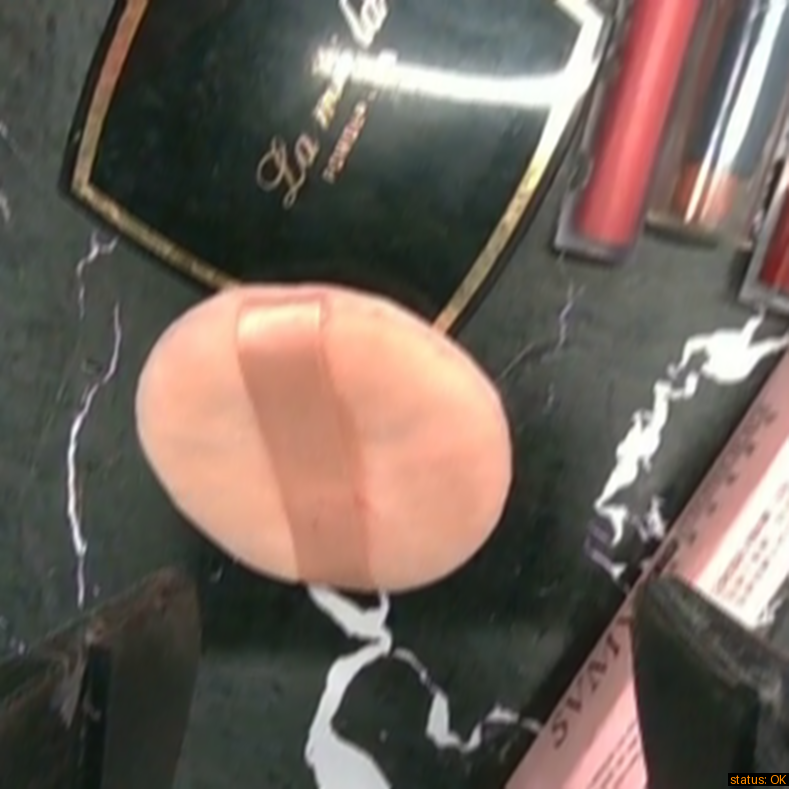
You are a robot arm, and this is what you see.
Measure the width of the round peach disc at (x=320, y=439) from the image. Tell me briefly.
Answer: Somewhere near 5.7 centimeters.
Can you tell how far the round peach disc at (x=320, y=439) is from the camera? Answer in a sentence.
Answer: It's roughly 15.7 centimeters from the lens.
